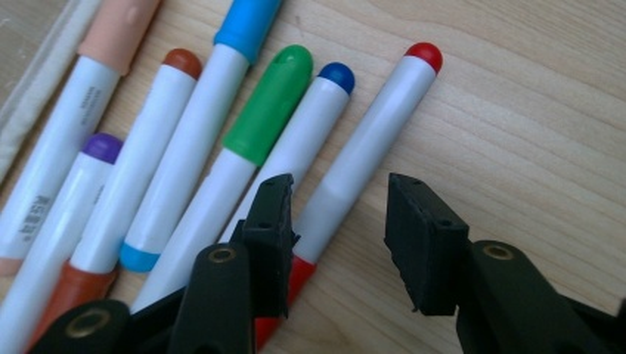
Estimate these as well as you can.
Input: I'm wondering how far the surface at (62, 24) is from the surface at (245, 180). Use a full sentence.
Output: The surface at (245, 180) and the surface at (62, 24) are 10.5 centimeters apart.
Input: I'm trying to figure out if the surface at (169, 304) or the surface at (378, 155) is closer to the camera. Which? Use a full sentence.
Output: When the surface at (169, 304) and the surface at (378, 155) are compared by distance to the camera, the closer is the surface at (169, 304).
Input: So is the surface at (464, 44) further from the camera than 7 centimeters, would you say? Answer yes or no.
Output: yes
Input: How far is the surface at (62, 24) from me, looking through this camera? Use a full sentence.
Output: The distance from the camera to the surface at (62, 24) is 13.3 centimeters.
